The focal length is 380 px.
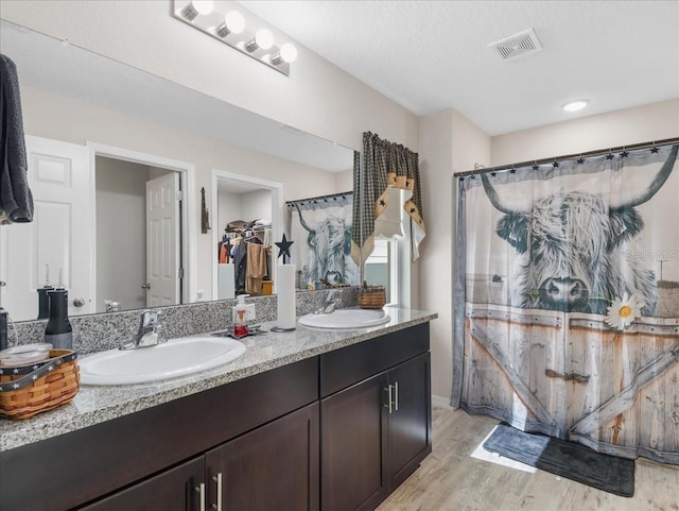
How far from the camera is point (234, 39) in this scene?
1.74 metres

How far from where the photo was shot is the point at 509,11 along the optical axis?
183 cm

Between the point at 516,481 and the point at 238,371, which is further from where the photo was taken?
the point at 516,481

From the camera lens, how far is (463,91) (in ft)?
8.75

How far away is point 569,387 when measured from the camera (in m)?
2.44

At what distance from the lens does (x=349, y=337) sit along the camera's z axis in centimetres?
154

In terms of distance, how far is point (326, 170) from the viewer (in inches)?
90.4

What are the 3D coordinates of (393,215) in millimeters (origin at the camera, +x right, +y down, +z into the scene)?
(380, -286, 2684)

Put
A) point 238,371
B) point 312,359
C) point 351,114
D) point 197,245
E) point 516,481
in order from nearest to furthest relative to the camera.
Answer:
point 238,371
point 312,359
point 197,245
point 516,481
point 351,114

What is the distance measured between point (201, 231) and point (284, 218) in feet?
1.64

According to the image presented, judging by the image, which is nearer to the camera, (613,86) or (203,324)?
(203,324)

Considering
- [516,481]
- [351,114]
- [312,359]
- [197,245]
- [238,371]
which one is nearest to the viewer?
[238,371]

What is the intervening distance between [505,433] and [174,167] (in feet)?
8.38

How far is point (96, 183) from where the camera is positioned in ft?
4.45

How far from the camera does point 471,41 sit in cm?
208

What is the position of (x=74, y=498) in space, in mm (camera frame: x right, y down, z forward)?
(-572, 525, 819)

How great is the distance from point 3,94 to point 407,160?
2294 millimetres

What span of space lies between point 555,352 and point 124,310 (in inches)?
98.7

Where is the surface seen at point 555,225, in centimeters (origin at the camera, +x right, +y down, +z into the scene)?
(142, -20, 250)

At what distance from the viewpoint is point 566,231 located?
2.46 m

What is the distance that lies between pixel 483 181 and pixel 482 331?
3.64ft

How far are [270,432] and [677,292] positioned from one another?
2.33 m
